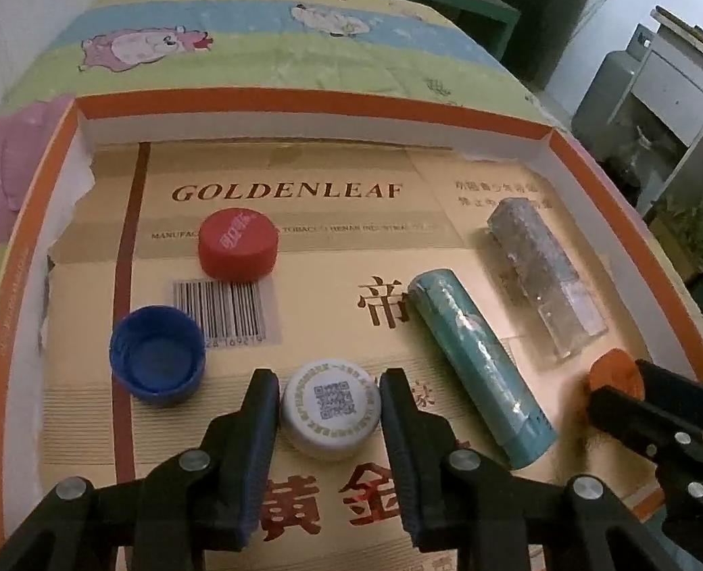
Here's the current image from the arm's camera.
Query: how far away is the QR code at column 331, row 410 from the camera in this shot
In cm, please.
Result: 11.7 cm
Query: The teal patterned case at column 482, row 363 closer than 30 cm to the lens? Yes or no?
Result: yes
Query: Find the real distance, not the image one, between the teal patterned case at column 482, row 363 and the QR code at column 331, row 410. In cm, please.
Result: 5.9 cm
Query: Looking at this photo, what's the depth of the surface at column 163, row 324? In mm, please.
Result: 121 mm
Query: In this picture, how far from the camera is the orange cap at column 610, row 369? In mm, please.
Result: 153 mm
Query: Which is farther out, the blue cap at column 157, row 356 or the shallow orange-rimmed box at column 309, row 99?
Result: the shallow orange-rimmed box
